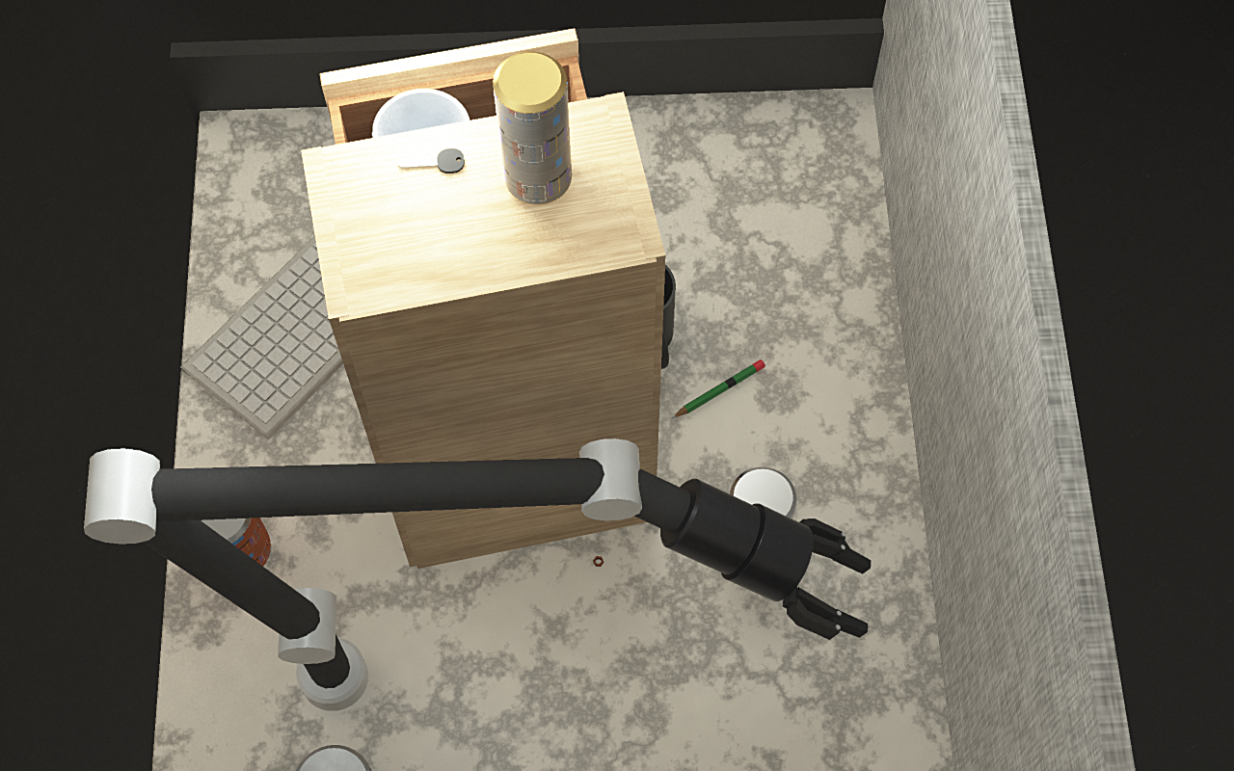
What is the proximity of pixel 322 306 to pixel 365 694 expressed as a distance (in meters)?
0.44

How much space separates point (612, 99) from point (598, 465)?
1.041 ft

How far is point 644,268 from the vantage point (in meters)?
1.38

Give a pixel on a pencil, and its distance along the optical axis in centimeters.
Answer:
[720, 388], 192.7 centimeters

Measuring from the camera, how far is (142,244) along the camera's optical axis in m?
2.82

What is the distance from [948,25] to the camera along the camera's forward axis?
5.431 feet

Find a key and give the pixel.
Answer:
[442,161]

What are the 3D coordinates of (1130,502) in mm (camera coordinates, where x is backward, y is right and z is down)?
(-2629, 753, 172)

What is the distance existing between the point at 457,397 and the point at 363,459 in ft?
1.39

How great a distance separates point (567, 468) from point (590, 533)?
0.35 metres

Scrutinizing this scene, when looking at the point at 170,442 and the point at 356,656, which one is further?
the point at 170,442

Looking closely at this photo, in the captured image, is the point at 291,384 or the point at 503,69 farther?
the point at 291,384

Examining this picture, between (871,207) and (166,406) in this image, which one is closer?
(871,207)

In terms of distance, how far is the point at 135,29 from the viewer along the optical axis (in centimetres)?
300.1

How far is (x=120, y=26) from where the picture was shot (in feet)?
9.85

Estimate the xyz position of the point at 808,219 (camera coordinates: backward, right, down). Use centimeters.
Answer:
(-202.8, 21.7, -18.8)

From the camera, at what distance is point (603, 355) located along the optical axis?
1.50m

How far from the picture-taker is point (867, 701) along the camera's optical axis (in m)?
1.79

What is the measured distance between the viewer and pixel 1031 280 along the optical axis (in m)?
1.38
